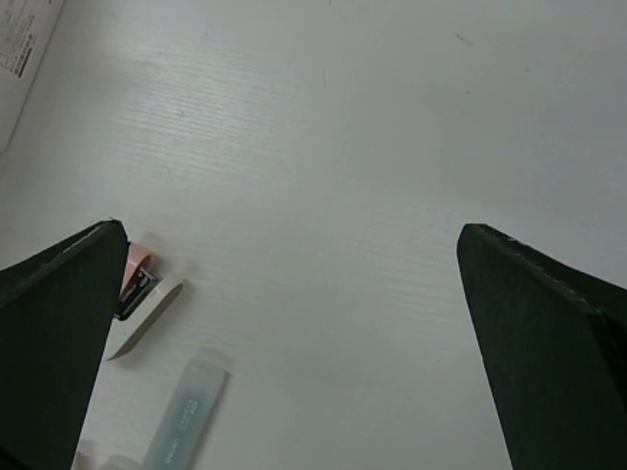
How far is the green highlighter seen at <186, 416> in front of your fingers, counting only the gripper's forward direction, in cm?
1.6 cm

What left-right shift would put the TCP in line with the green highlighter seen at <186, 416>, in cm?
Left by 5.9 cm

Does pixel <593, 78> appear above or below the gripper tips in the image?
Above

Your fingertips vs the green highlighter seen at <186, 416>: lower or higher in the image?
Higher

